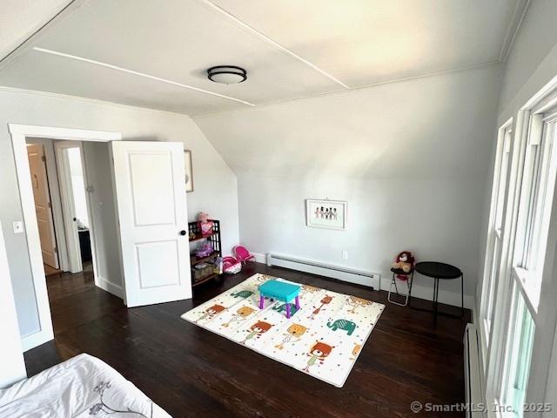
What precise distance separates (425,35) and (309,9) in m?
0.73

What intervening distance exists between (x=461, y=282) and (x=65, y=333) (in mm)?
4285

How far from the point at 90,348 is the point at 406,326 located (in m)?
3.10

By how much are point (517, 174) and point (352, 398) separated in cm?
181

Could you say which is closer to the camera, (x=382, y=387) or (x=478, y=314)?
(x=382, y=387)

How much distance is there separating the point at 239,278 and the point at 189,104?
8.16ft

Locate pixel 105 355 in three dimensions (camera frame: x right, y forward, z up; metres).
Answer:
(-1.55, 2.54, -1.32)

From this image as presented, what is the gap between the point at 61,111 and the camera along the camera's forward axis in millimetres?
2748

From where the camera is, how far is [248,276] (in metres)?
4.29

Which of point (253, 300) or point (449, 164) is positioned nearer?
point (449, 164)

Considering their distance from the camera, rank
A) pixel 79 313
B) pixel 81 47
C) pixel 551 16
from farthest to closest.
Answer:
pixel 79 313 → pixel 81 47 → pixel 551 16

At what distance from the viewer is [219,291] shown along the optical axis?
3811 millimetres

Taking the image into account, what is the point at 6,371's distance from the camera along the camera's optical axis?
1406 mm

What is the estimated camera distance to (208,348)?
262 centimetres

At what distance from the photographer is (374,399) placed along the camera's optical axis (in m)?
2.05

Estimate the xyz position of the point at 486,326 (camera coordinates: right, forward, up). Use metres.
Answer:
(1.50, 2.03, -0.85)

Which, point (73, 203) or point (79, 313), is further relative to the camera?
point (73, 203)

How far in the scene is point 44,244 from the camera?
4676 mm

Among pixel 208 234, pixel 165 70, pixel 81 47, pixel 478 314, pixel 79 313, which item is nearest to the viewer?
pixel 81 47

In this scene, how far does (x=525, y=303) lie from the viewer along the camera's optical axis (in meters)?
1.13

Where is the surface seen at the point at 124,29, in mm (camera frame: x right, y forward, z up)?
(-785, 1431, 913)

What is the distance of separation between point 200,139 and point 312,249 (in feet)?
7.71

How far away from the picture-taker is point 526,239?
130 cm
